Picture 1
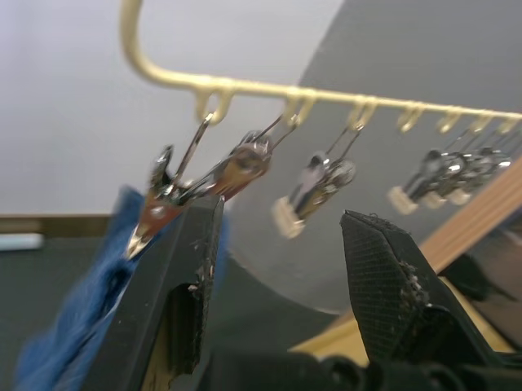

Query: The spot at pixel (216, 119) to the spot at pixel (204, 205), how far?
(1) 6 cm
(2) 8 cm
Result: (2)
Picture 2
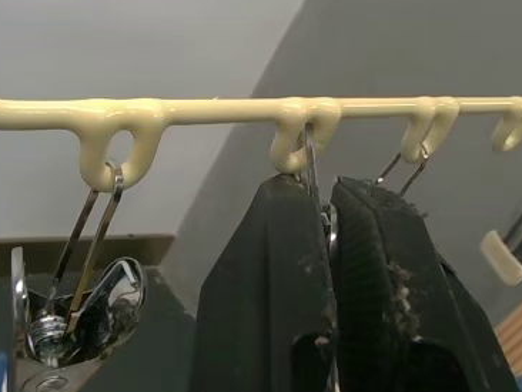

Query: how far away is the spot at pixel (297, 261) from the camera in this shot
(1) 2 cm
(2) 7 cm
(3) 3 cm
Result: (2)
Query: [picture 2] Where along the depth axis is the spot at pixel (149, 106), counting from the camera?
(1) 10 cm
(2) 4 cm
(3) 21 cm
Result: (1)
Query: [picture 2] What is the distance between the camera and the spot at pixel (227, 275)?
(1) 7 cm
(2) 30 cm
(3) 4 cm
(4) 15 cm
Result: (1)
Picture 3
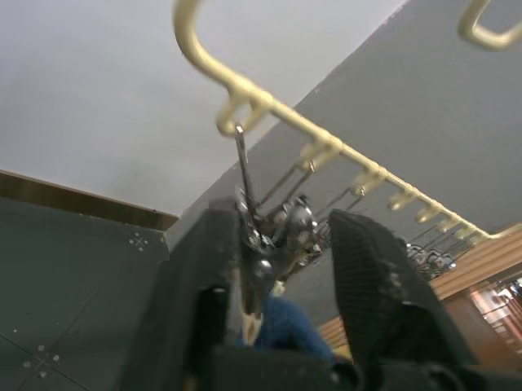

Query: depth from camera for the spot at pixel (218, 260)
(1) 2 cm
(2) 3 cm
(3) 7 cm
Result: (3)
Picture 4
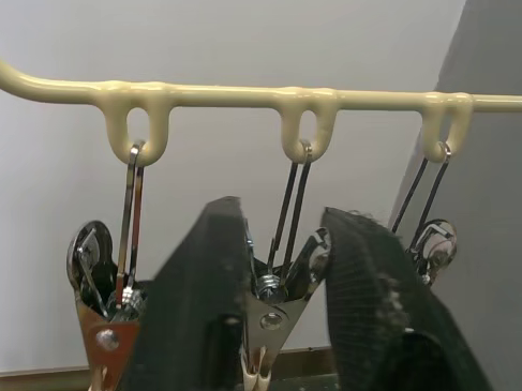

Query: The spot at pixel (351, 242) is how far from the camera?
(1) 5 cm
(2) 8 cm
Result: (2)
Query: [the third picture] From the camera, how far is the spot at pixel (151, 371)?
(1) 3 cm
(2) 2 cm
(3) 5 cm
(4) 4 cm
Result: (3)
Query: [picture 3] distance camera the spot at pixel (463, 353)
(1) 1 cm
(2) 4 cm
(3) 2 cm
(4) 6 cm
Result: (4)
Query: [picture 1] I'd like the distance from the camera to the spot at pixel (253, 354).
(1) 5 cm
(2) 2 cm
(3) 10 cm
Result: (1)
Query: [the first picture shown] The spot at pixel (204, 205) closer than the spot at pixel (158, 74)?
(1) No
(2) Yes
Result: (2)
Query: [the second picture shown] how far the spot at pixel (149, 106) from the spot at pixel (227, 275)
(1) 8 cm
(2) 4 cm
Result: (2)
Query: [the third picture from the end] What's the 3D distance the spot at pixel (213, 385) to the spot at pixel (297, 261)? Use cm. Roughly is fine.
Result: 2 cm.
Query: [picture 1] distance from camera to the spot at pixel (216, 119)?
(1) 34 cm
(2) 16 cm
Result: (2)
